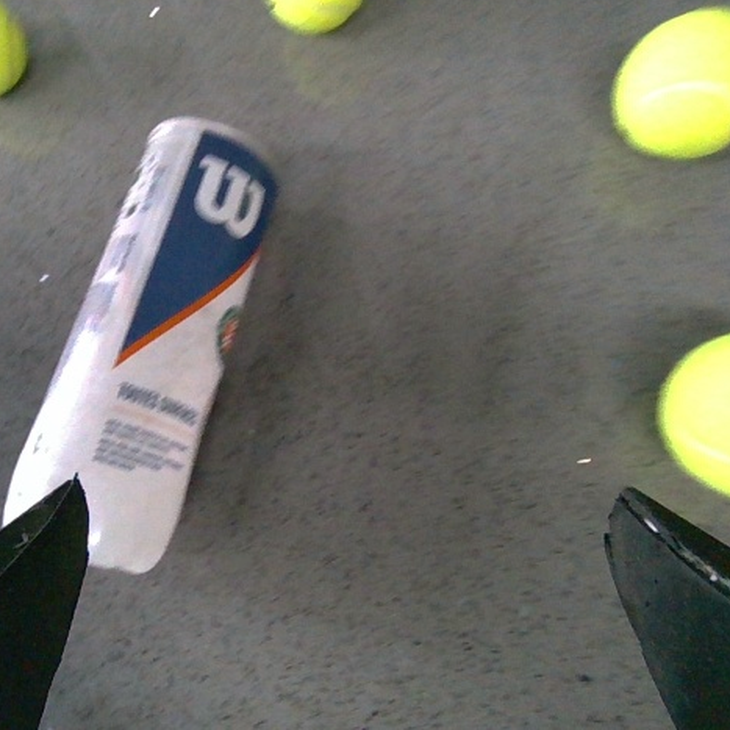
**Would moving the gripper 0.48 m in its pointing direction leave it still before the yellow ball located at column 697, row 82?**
nope

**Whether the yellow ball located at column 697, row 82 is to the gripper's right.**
yep

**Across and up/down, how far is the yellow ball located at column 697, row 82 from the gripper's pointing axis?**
0.178 m to the right, 0.040 m up

